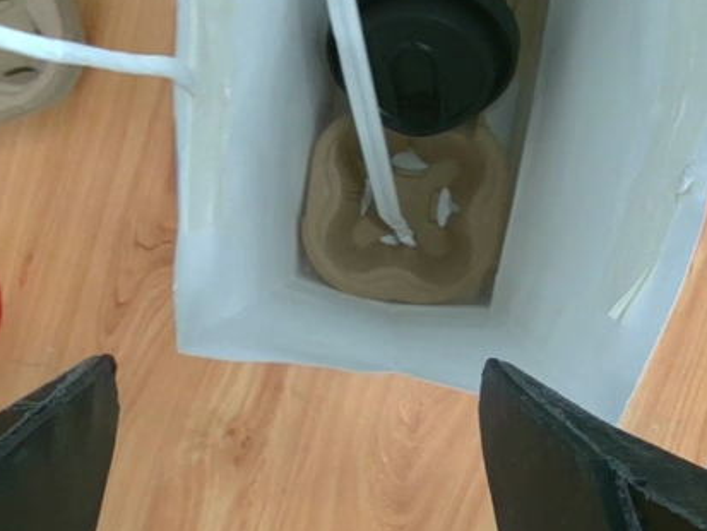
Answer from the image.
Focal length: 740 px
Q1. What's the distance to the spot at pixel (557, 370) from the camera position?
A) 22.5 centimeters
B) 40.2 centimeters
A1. A)

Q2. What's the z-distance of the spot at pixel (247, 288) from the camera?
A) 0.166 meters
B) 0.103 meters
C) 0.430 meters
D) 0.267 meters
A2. D)

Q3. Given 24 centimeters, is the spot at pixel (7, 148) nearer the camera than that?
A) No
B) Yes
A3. A)

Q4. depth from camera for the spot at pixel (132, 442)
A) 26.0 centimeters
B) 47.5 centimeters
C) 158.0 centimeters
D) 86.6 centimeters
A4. B)

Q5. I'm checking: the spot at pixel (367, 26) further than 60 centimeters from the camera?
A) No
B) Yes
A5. A)

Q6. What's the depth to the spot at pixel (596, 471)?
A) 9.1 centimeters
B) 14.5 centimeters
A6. A)

